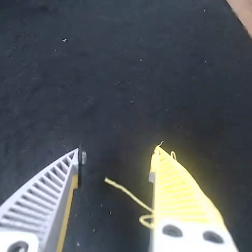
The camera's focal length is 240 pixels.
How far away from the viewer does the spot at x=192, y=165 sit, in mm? roughly 168 millimeters
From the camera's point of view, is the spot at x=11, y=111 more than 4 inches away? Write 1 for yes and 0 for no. 1
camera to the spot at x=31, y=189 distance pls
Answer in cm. roughly 9.5 centimeters
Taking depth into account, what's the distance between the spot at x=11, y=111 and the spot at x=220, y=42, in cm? roughly 18.8 centimeters
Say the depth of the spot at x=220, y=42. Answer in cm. roughly 22.0 centimeters
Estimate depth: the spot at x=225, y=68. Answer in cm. roughly 20.6 centimeters
